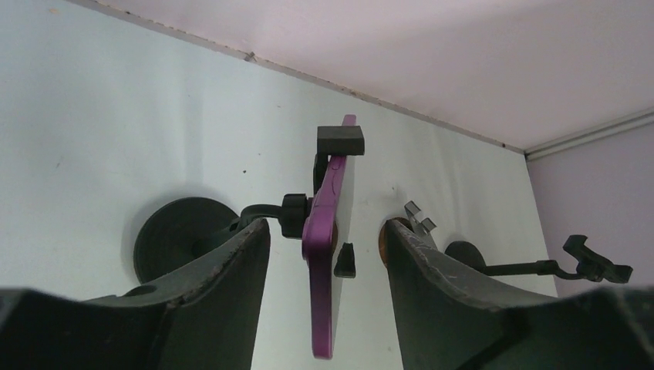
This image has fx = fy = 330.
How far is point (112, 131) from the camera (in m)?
0.327
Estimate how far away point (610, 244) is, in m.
0.765
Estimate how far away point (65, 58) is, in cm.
32.0
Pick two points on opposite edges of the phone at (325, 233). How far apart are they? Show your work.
True size ≈ 8.3 cm
Opposite edges: (312, 349), (335, 156)
Apparent size = √((335 - 312)² + (349 - 156)²) = 194 px
